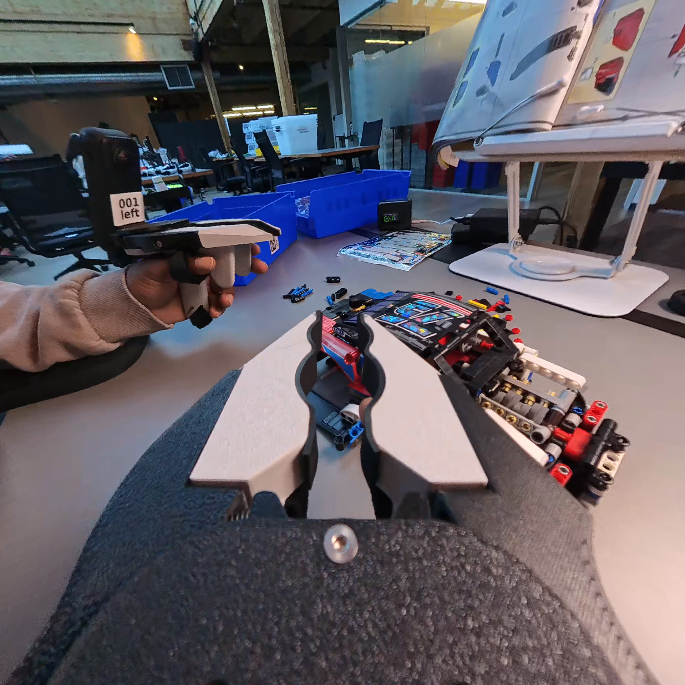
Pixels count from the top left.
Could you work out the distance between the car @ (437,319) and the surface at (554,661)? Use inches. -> 7.5 in
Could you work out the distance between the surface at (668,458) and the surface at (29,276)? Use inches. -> 177.8 in
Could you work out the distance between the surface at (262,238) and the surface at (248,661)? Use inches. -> 10.9 in
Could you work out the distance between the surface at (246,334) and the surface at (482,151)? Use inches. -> 15.2 in
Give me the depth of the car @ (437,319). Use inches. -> 8.4 in
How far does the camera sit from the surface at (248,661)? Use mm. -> 38 mm
